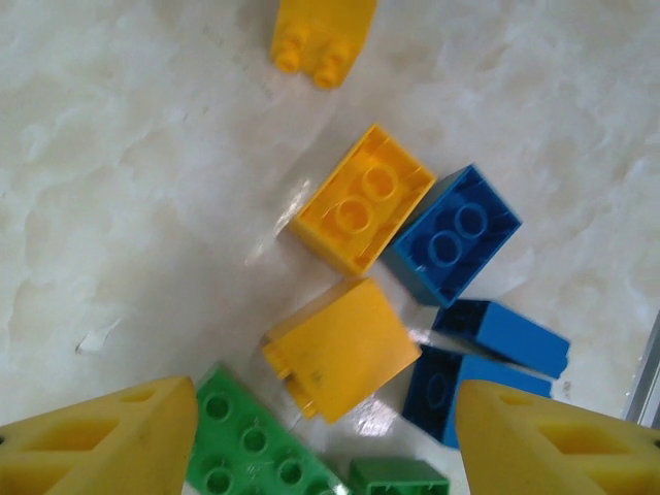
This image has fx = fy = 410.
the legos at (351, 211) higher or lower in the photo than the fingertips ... higher
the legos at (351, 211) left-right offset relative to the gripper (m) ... 0.009 to the right
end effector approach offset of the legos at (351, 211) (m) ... 0.068
